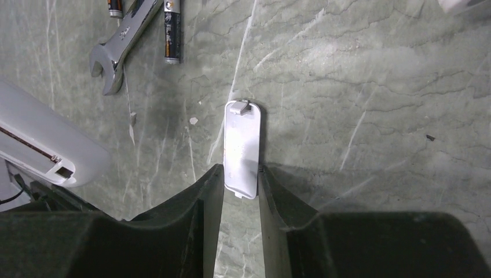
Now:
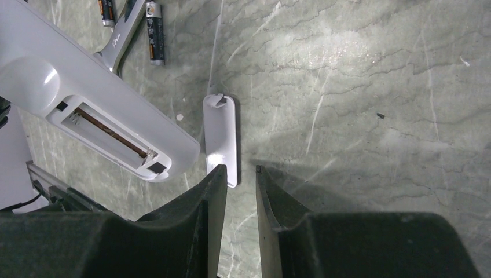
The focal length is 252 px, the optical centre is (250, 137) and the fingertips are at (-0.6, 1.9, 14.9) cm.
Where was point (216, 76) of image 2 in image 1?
[241, 81]
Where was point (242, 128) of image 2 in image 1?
[268, 138]
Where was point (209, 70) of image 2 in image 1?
[233, 74]
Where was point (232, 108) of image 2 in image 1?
[257, 116]
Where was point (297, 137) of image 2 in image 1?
[331, 152]
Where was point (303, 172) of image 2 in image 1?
[334, 189]
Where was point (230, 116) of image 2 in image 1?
[254, 125]
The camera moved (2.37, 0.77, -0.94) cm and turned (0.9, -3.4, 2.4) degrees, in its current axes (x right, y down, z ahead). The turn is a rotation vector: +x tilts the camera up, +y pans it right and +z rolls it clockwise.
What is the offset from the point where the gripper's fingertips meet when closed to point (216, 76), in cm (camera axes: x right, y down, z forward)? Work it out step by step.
Match in image 1: (241, 81)
Lens distortion: small
Corrected for the turn = (241, 81) rotated by (-0.9, 3.4, -2.4) degrees = (254, 85)
Parallax in x = 254 − 216 = 38 px
Pixels from centre = 254 − 250 = 4 px
Depth = (focal length × move right − pixels from centre × move ahead) / parallax = (252 × 2.37 − 4 × (-0.94)) / 38 = (597.24 − (-3.76)) / 38 = 601 / 38 = 15.8 cm
Right of the camera = (x − centre x) × depth / focal length = (216 − 250) × 15.8 / 252 = -2.1 cm
Down from the camera = (y − centre y) × depth / focal length = (76 − 137) × 15.8 / 252 = -3.8 cm
Offset = (right, down, depth) − fingertips = (-2.1, -3.8, 15.8) − (-0.6, 1.9, 14.9) = (-1.5, -5.7, 0.9) cm
Between the fingers? no
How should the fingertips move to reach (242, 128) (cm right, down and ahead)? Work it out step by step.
Match in image 1: (268, 138)
Lens distortion: small
Corrected for the turn = (268, 138) rotated by (-0.9, 3.4, -2.4) degrees = (283, 141)
Parallax in x = 283 − 242 = 41 px
Pixels from centre = 283 − 250 = 33 px
Depth = (focal length × move right − pixels from centre × move ahead) / parallax = (252 × 2.37 − 33 × (-0.94)) / 41 = (597.24 − (-31.02)) / 41 = 628.26 / 41 = 15.3 cm
Right of the camera = (x − centre x) × depth / focal length = (242 − 250) × 15.3 / 252 = -0.5 cm
Down from the camera = (y − centre y) × depth / focal length = (128 − 137) × 15.3 / 252 = -0.5 cm
Offset = (right, down, depth) − fingertips = (-0.5, -0.5, 15.3) − (-0.6, 1.9, 14.9) = (0.1, -2.4, 0.4) cm
Between the fingers? no
